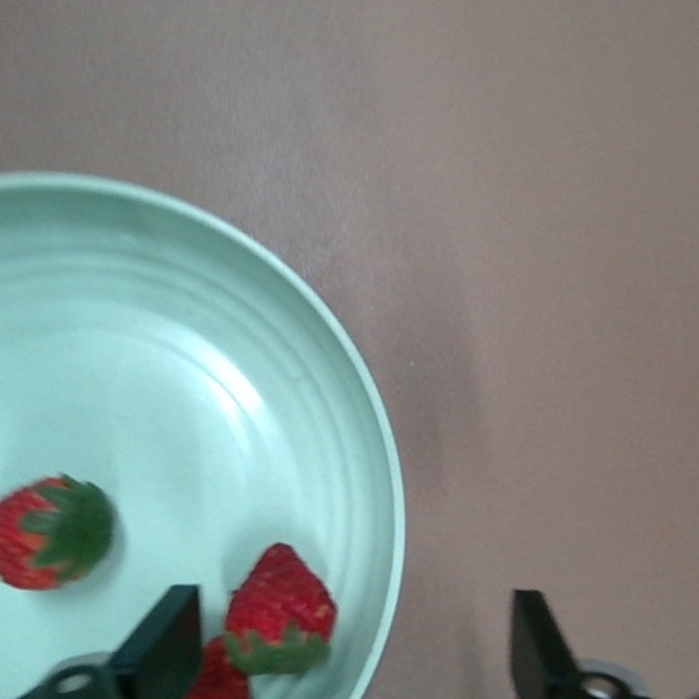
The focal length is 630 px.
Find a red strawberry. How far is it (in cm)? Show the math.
Pixel: (46, 531)
Edges: (29, 486), (71, 579)
Span in pixels = √((71 - 29)² + (579 - 486)²) = 102 px
True span ≈ 2.8 cm
Depth = focal length × true span / span in pixels = 630 × 2.8 / 102 = 17.3 cm
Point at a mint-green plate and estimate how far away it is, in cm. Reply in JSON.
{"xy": [86, 328], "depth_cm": 19.5}
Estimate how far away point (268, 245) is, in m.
0.212
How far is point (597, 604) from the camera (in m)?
0.219
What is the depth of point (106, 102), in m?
0.207
